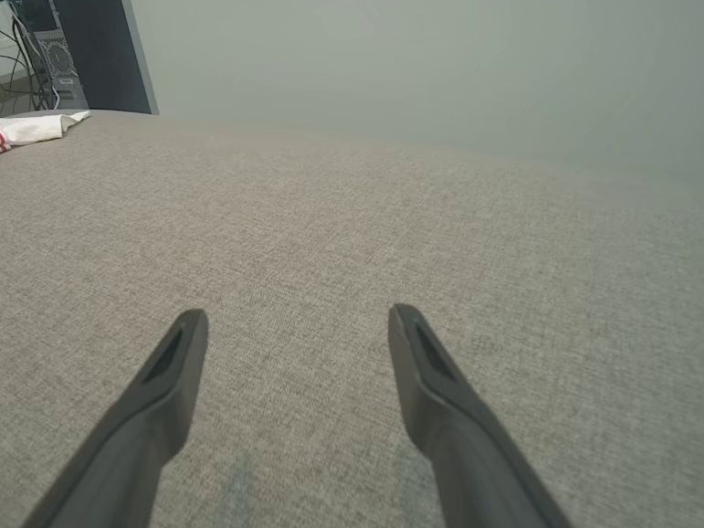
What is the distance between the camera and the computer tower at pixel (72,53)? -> Maybe 131.6 centimeters.
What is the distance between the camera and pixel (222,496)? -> Maybe 11.4 centimeters.
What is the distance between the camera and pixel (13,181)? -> Maybe 29.0 centimeters.
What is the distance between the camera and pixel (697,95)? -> Maybe 50.4 centimeters.
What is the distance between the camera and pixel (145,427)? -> Maybe 6.9 centimeters.
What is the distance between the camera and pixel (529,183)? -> Maybe 27.9 centimeters.
